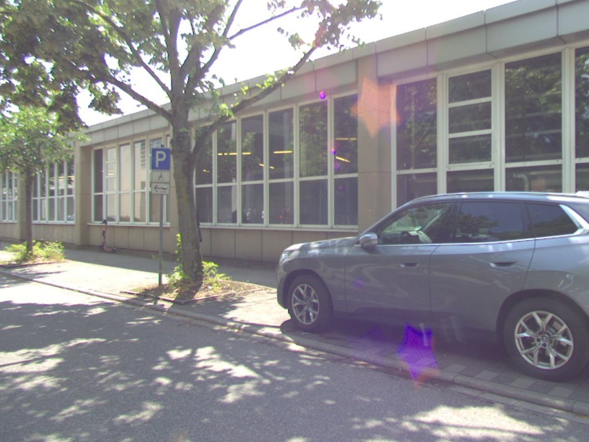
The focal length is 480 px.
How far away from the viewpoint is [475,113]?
8944 mm

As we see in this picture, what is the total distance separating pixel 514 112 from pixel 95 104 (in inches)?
342

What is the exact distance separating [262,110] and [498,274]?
9.57 m

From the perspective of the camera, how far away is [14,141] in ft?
48.3

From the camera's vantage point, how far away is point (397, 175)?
9920 mm

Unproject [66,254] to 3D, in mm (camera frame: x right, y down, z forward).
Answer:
(-8931, 1243, 20078)

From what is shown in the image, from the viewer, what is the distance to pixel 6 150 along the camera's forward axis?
14.5 metres

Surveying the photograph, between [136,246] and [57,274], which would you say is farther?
[136,246]

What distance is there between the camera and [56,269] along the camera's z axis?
47.4ft

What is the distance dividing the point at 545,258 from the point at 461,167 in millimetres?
5095

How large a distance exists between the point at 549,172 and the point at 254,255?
769 centimetres

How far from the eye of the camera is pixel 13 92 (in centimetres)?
1074

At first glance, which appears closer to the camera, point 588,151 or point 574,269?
point 574,269

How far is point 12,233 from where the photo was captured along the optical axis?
2838 cm

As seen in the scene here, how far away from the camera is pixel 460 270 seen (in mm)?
4545

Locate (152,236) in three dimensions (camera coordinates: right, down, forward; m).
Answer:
(-4.84, 0.50, 17.14)

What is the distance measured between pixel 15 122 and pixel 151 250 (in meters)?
5.53

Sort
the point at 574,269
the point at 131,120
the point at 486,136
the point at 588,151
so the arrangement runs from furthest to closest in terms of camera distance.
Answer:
the point at 131,120 > the point at 486,136 > the point at 588,151 > the point at 574,269

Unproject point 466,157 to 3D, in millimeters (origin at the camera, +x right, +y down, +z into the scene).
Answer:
(3409, -1217, 9187)

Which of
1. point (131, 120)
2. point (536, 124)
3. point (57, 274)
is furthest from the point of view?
point (131, 120)

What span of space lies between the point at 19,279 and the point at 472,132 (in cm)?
1153

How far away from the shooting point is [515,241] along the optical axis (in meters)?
4.23

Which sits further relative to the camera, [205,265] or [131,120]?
[131,120]
